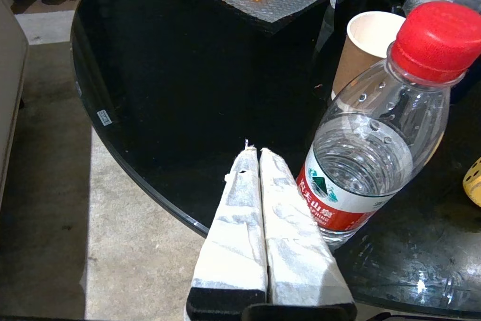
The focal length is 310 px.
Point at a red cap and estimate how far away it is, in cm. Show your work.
Position in the image: (443, 37)
Edge pixels: (404, 21), (474, 60)
Apparent size = sqrt((474 - 404)^2 + (60 - 21)^2) = 80 px
Actual size ≈ 3.2 cm
Depth = focal length * actual size / apparent size = 310 * 3.2 / 80 = 12.4 cm
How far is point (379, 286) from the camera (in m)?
0.277
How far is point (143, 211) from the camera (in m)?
0.772
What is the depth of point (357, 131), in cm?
16.6
